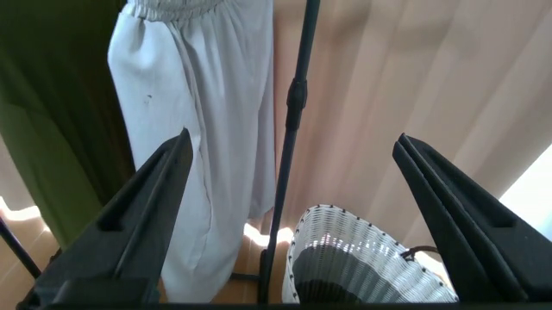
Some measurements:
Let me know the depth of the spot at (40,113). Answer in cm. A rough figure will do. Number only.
42
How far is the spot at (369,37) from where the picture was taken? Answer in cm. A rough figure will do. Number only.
71
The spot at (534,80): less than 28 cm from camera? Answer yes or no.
No
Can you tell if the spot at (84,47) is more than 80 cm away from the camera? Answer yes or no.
No
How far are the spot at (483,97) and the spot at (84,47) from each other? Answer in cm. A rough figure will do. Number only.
90
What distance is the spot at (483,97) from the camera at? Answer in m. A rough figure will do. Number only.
0.73
